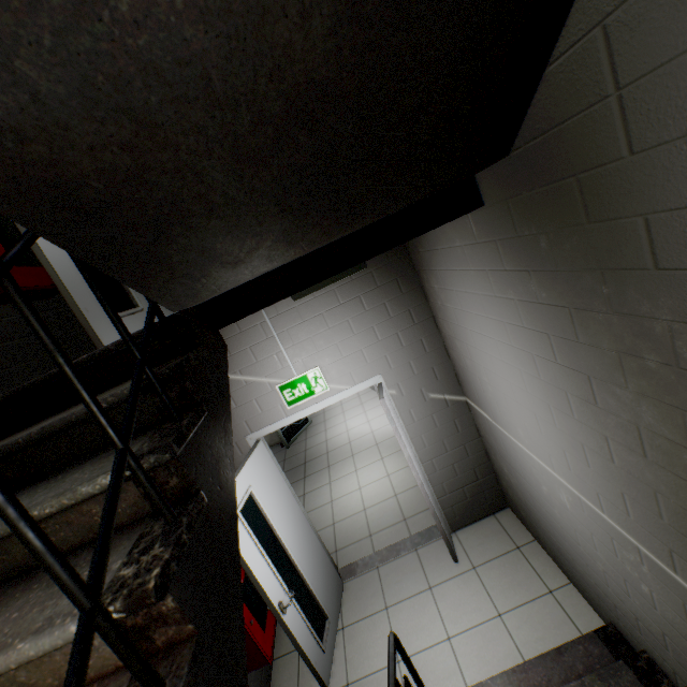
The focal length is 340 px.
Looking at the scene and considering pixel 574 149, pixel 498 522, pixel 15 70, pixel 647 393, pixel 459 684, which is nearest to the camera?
pixel 15 70

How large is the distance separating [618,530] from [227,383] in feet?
7.32

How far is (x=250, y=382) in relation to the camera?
3.45m

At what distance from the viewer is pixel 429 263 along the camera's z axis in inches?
113

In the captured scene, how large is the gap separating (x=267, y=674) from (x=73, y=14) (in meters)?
4.76

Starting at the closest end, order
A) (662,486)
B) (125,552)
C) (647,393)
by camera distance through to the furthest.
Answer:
(125,552)
(647,393)
(662,486)

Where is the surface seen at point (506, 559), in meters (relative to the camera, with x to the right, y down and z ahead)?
(1.66, 2.20, 3.50)

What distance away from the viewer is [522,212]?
1468 mm

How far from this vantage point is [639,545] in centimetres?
175

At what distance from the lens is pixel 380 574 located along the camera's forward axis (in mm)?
3951

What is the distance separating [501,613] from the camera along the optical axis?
3.08 m

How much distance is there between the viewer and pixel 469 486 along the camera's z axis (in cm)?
394

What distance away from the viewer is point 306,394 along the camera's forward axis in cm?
349

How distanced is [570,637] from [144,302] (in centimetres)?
432

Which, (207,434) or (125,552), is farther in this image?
(207,434)

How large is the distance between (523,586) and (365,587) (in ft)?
5.43

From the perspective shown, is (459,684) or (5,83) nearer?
(5,83)

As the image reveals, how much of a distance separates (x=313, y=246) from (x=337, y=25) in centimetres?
74

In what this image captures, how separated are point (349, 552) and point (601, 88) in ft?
16.1

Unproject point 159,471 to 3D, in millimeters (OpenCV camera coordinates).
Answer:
(-543, 379, 1014)

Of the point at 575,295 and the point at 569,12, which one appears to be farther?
the point at 575,295

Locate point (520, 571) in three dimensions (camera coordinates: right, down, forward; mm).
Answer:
(1716, 2217, 3338)

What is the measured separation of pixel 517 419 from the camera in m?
2.55
